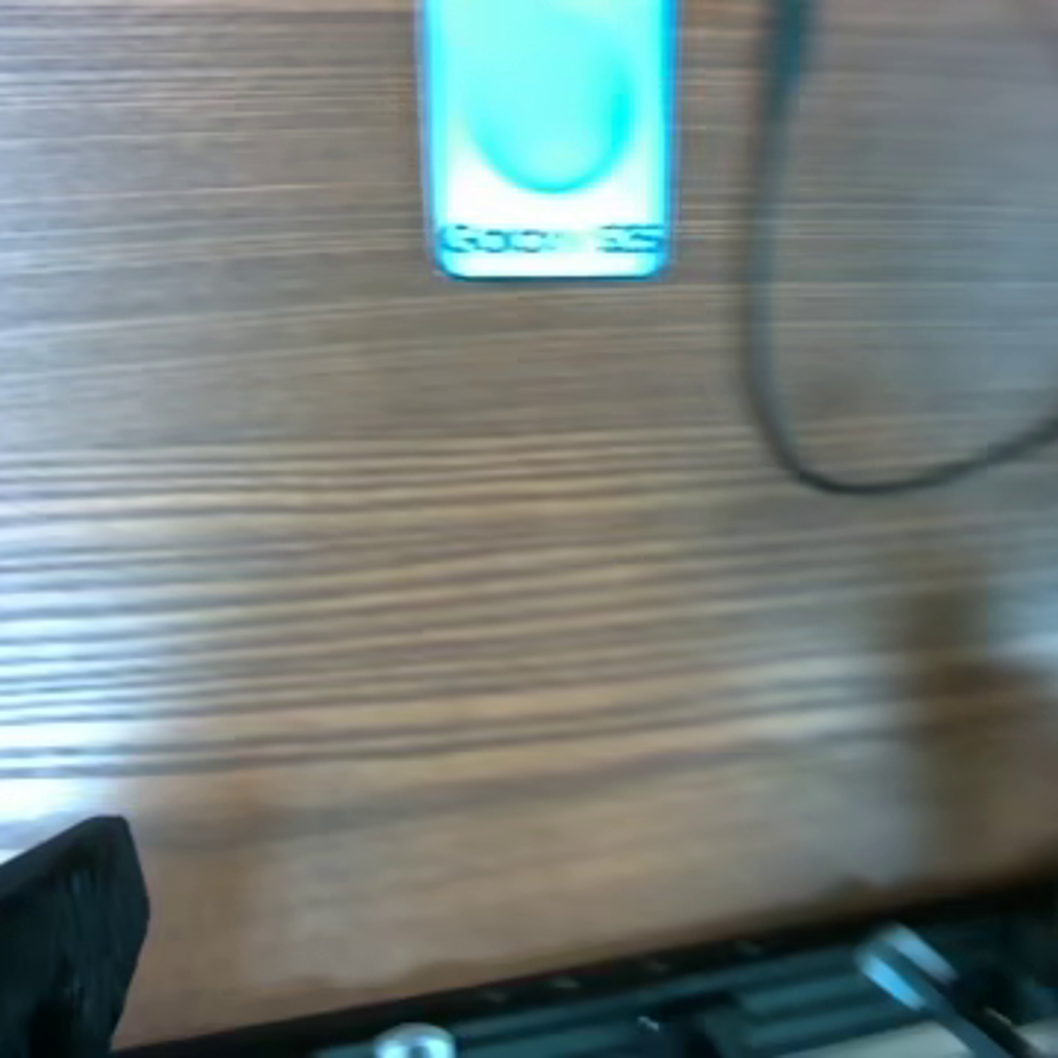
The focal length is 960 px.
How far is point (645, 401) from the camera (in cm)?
31.5
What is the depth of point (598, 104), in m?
0.273
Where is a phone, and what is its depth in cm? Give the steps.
Location: (548, 72)
Edge pixels: (424, 139), (671, 139)
Apparent span = 671 - 424 = 247 px
Real span ~ 7.2 cm
Distance from the camera = focal length * real span / apparent span = 960 * 7.2 / 247 = 28.0 cm
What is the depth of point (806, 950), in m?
0.403
